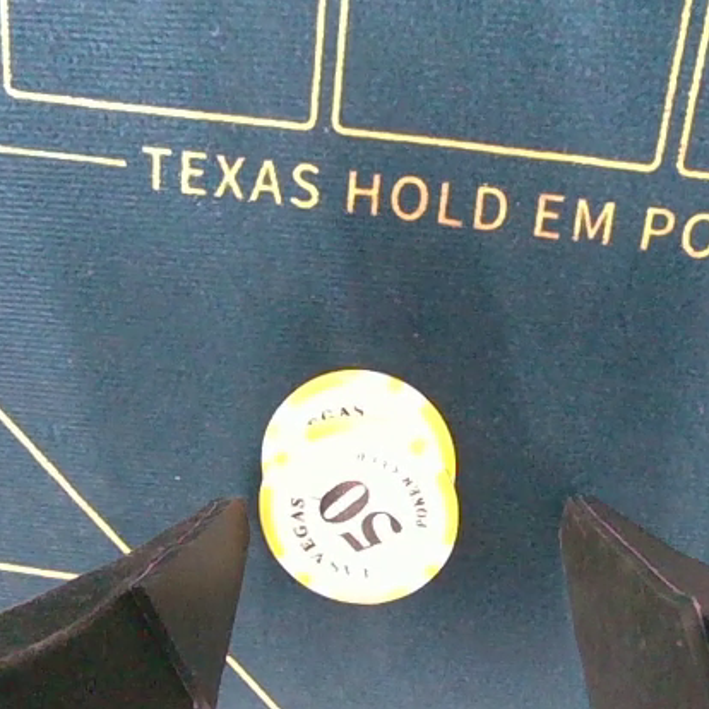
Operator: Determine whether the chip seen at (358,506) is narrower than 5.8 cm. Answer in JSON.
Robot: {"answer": true}
